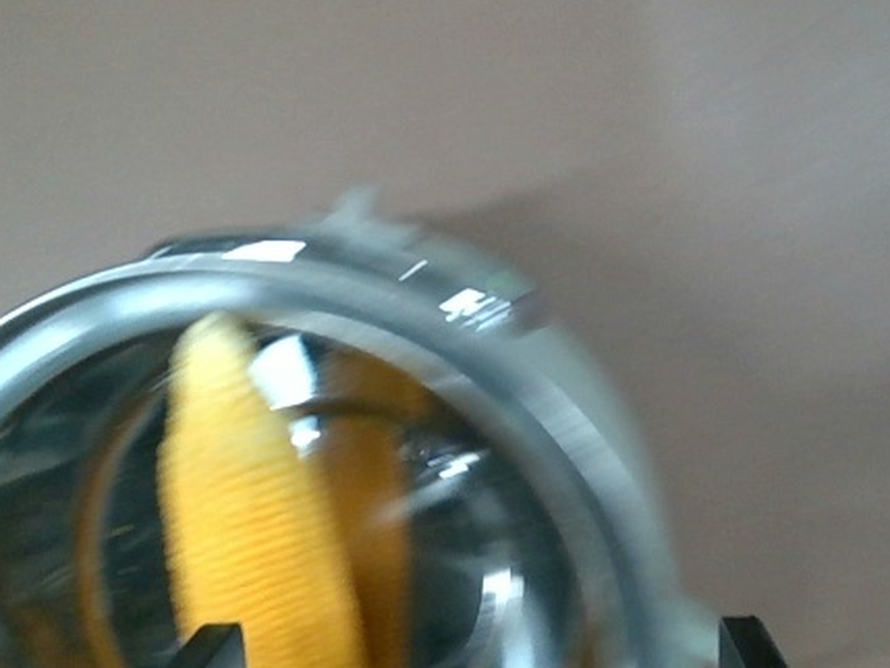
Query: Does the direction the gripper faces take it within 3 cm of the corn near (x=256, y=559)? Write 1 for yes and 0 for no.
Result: 0
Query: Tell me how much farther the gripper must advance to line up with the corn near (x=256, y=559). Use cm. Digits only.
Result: 4.4
